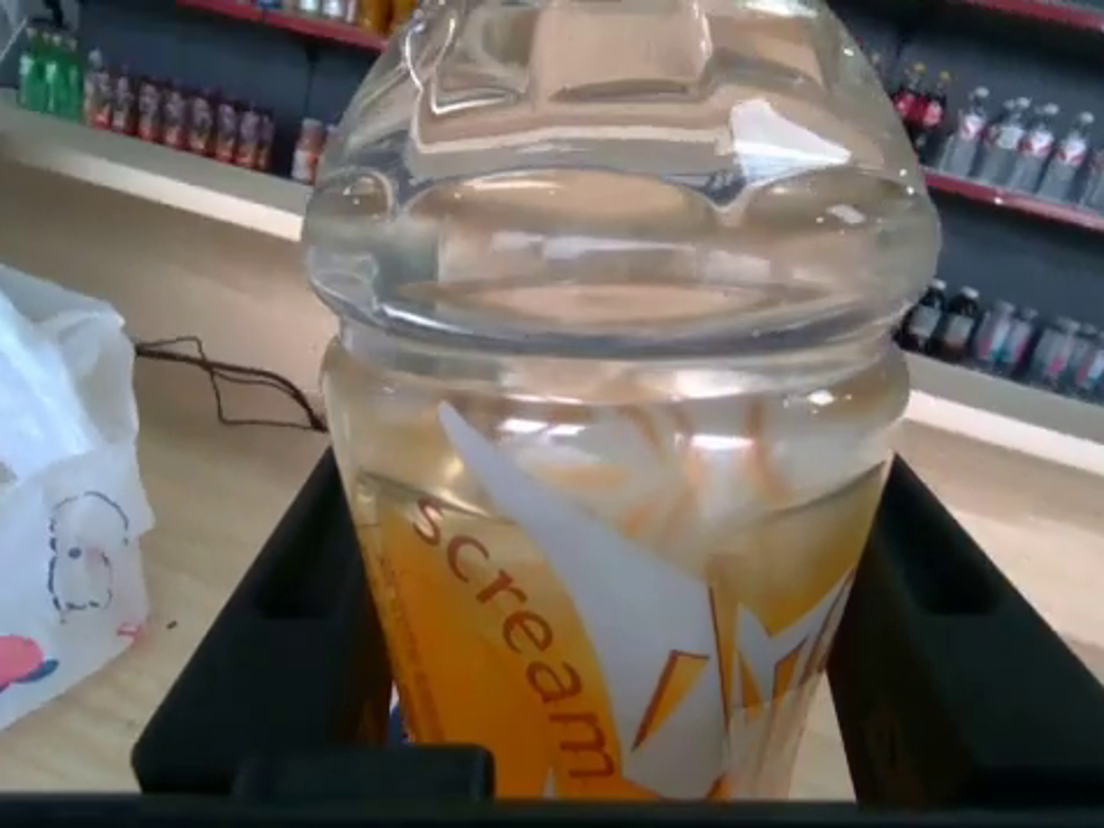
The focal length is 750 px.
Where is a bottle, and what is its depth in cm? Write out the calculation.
Location: (1070, 151)
Opposite edges: (1051, 198), (1089, 111)
Span in the image = √((1089 − 1051)² + (198 − 111)²) = 95 px
Real span ≈ 18.5 cm
Depth = focal length × real span / span in the image = 750 × 18.5 / 95 = 146.1 cm
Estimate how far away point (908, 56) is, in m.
1.667
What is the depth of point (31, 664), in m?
0.284
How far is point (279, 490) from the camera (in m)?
0.513
